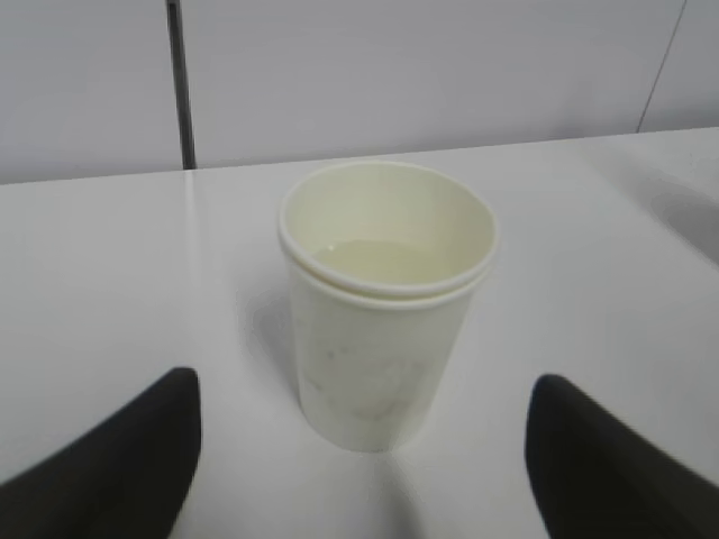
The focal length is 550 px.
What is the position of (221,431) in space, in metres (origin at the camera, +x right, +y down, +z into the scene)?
(-0.050, 0.065, 0.200)

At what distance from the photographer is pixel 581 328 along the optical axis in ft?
0.87

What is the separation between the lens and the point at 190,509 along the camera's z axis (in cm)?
17.5

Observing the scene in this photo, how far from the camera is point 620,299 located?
28.6cm

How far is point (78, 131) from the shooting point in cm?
33.5

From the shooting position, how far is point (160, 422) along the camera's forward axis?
0.09 m

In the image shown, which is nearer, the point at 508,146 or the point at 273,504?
the point at 273,504

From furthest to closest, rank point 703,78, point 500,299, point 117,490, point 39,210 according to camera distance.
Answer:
point 703,78
point 39,210
point 500,299
point 117,490

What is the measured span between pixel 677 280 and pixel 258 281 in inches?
8.89

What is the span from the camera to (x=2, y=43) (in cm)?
29.6

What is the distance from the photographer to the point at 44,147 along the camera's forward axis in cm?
33.5

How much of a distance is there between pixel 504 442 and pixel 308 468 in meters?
0.07

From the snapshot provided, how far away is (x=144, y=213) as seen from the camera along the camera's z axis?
315mm

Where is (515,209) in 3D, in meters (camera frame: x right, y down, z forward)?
(0.100, -0.027, 0.355)

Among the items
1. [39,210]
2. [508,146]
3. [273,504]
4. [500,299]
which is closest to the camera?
[273,504]

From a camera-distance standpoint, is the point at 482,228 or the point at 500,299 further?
the point at 500,299

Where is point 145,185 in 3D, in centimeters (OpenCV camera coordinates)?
(-13.2, -4.0, 34.1)

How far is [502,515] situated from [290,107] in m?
0.28

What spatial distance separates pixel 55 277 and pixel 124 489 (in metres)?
0.22

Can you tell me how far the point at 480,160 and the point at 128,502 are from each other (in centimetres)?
37.2

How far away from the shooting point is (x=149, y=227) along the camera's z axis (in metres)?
0.30

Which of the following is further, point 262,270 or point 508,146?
point 508,146

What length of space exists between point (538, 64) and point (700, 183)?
0.15m
